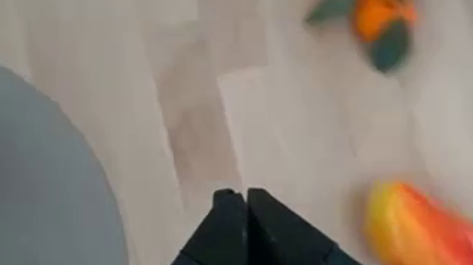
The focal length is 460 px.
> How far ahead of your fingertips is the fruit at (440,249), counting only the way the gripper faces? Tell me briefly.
The approach depth from the fingertips to the fruit at (440,249) is about 0.171 m.
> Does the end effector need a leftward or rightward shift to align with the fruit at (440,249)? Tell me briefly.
The fruit at (440,249) is positioned to the gripper's right.
